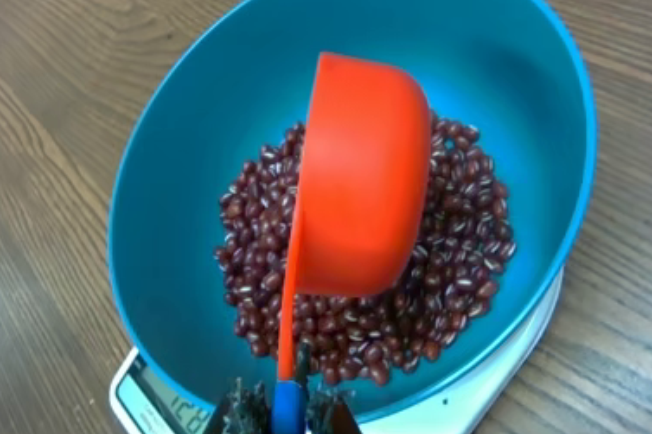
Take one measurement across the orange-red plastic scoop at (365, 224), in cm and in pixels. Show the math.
Actual span ≈ 3.2 cm
Opposite edges: (295, 215), (416, 232)
Apparent span = √((416 − 295)² + (232 − 215)²) = 122 px
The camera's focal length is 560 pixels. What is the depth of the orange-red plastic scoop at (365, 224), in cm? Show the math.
Distance from the camera = focal length × actual span / apparent span = 560 × 3.2 / 122 = 14.7 cm
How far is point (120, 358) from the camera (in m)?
0.319
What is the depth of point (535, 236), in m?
0.193
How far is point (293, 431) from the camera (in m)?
0.079
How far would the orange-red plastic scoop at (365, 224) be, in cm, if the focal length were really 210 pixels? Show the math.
Distance from the camera = focal length × actual span / apparent span = 210 × 3.2 / 122 = 5.5 cm
